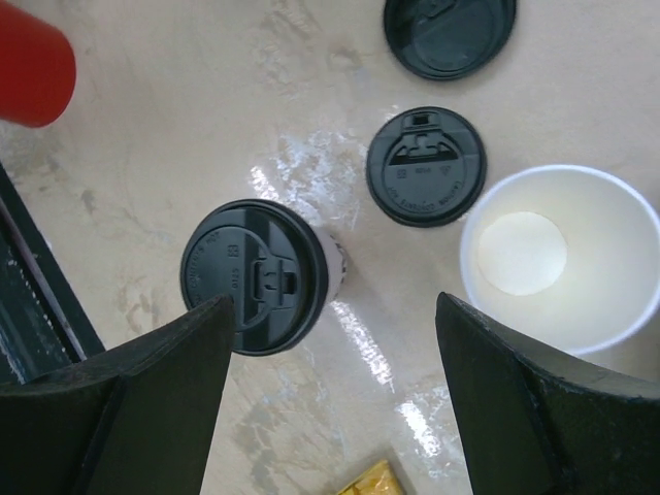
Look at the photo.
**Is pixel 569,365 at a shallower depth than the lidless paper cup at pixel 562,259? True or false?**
True.

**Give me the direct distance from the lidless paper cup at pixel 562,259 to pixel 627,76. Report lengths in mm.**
130 millimetres.

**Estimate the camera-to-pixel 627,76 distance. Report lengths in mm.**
271 millimetres.

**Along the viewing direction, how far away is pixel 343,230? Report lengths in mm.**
328 millimetres.

